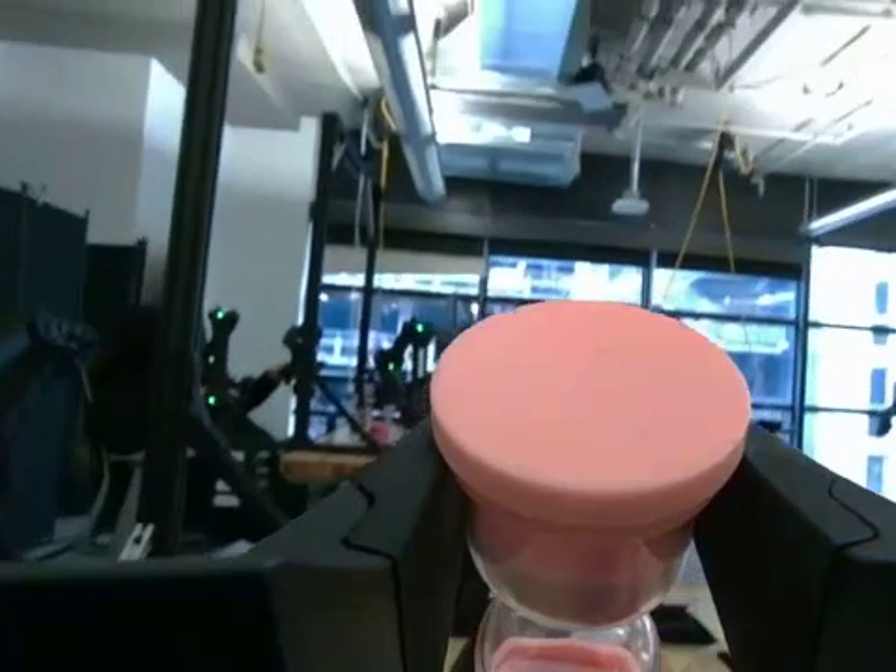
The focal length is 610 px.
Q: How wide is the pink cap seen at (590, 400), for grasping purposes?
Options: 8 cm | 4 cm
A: 4 cm
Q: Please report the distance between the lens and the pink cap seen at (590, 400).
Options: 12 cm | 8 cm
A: 8 cm
